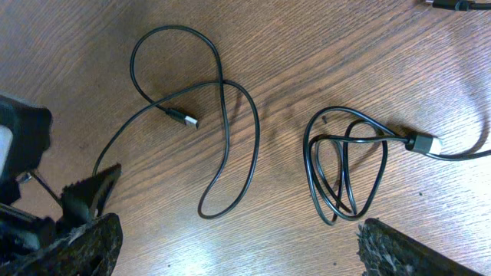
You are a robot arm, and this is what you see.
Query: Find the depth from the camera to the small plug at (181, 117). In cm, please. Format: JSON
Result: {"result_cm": 24.3}
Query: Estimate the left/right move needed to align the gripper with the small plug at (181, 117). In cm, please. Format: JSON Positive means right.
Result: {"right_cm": -6.1}
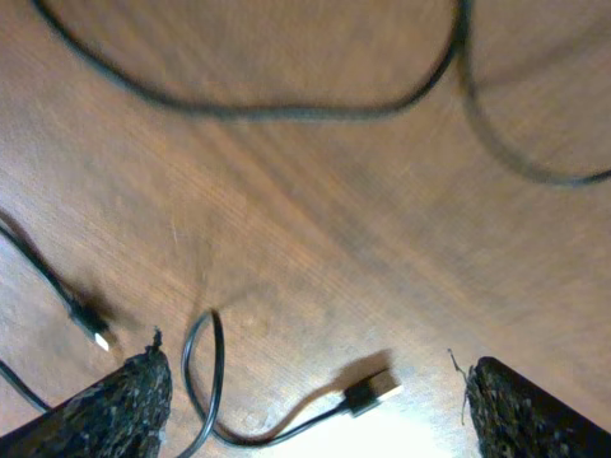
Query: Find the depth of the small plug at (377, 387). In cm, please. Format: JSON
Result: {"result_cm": 21.9}
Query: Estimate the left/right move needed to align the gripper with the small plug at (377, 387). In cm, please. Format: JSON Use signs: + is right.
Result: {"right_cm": 2.6}
